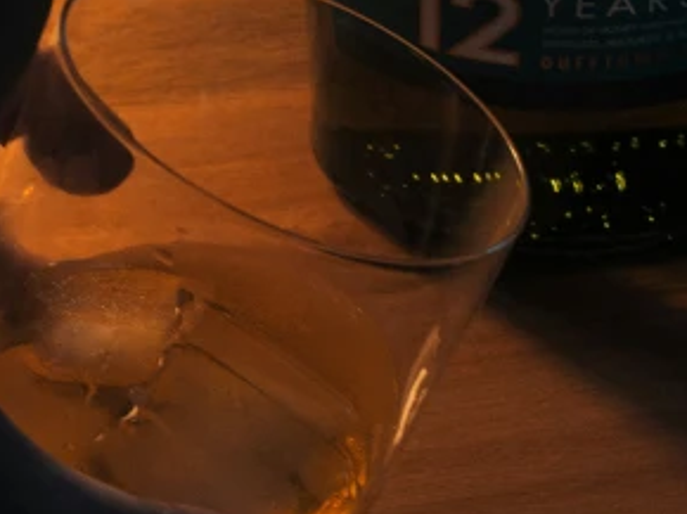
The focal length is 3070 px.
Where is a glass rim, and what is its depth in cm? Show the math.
Position in the image: (252, 216)
Edges: (62, 8), (517, 230)
Apparent size = sqrt((517 - 62)**2 + (230 - 8)**2) = 506 px
Real size ~ 7.7 cm
Distance from the camera = focal length * real size / apparent size = 3070 * 7.7 / 506 = 46.7 cm
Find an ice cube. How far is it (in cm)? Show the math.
Position in the image: (238, 432)
Edges: (133, 408), (356, 460)
Apparent size = sqrt((356 - 133)**2 + (460 - 408)**2) = 229 px
Real size ~ 3.6 cm
Distance from the camera = focal length * real size / apparent size = 3070 * 3.6 / 229 = 48.3 cm
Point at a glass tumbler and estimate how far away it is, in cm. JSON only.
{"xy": [235, 254], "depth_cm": 46.3}
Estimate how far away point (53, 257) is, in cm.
47.9
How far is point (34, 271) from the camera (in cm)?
47.8
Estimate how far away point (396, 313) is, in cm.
46.6
